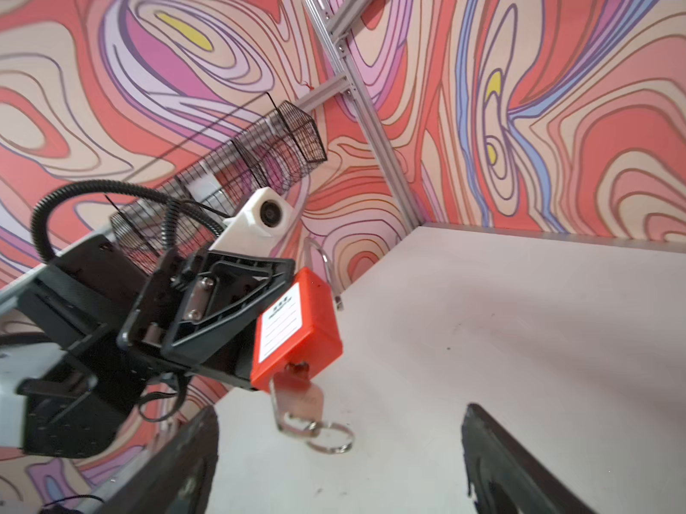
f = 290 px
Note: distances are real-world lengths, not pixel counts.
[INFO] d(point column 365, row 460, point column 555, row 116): 48.5 cm
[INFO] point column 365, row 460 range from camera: 33.2 cm
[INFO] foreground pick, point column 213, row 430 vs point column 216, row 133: point column 213, row 430
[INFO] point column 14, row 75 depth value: 45.5 cm
